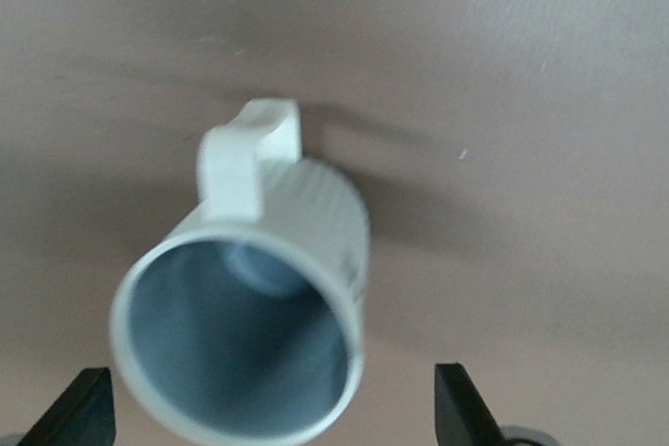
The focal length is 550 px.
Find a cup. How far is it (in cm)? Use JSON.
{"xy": [238, 316], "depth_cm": 24.7}
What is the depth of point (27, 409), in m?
0.336
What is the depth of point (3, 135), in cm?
27.6
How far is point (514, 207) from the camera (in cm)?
24.5
